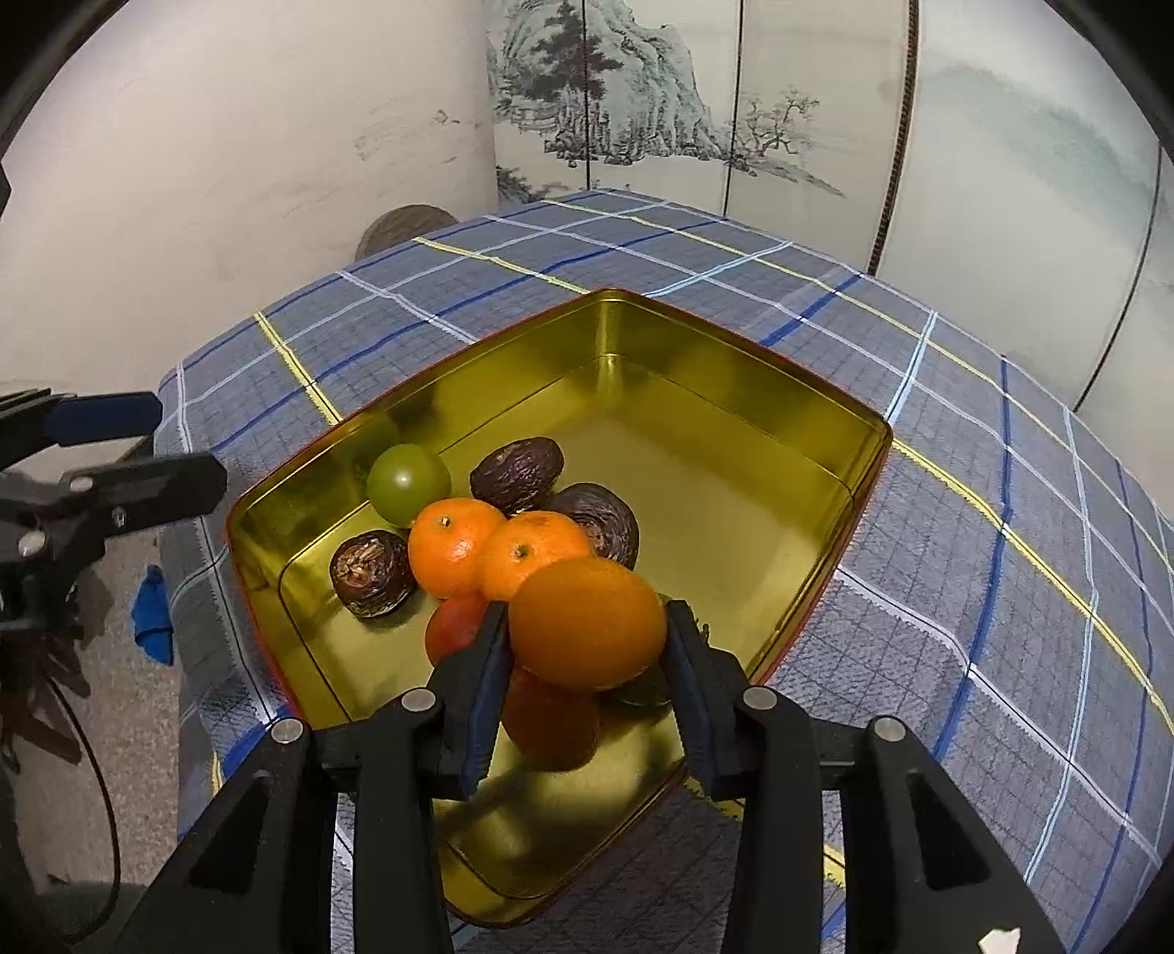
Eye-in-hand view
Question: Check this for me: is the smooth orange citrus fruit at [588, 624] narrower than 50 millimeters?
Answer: yes

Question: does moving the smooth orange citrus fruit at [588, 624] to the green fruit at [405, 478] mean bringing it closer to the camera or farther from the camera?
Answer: farther

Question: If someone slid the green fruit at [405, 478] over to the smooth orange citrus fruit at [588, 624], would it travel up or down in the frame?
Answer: down

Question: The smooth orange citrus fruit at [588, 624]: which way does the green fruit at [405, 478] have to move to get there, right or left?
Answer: right

